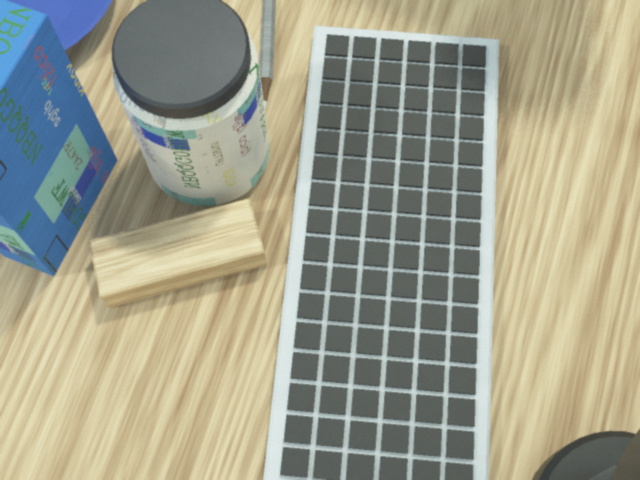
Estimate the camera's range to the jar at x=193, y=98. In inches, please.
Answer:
19.0
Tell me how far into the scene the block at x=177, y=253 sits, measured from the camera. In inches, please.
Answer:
22.1
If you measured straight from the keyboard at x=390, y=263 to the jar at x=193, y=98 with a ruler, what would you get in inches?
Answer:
6.6
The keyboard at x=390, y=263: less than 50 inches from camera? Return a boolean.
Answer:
True
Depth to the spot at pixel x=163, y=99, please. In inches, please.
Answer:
19.0
